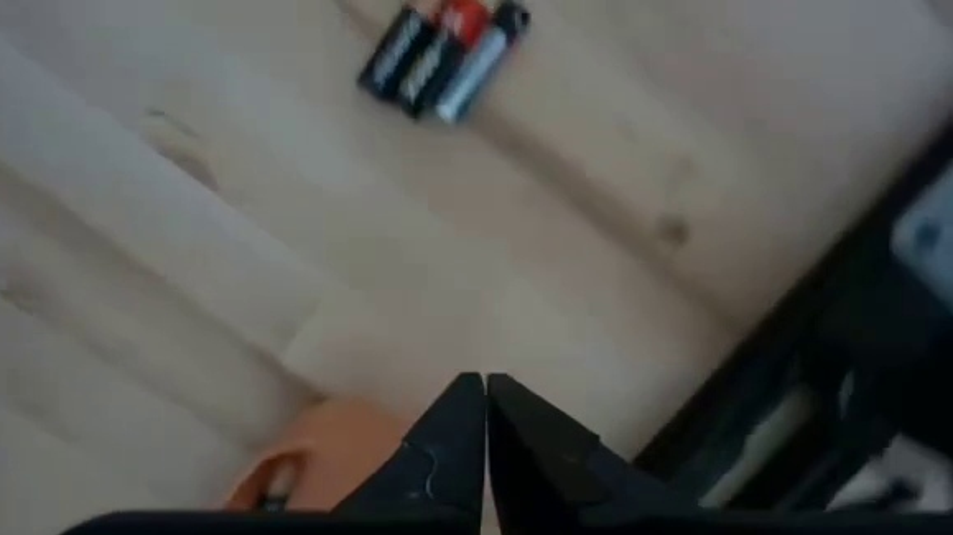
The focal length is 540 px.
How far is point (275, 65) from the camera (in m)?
0.207
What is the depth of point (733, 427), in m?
0.229
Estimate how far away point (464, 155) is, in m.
0.217
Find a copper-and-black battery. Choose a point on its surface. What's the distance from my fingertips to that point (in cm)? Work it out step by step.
Where the fingertips would meet: pixel (484, 392), depth ≈ 10.9 cm
Copper-and-black battery: pixel (425, 74), depth ≈ 19.7 cm
Ahead = object depth - fingertip depth = 19.7 - 10.9 = 8.8 cm
Right of the fingertips ≈ -1.3 cm
Down from the fingertips ≈ -10.2 cm
Total distance = √(ahead² + right² + down²) = √(8.8² + (-1.3)² + (-10.2)²) = 13.5 cm
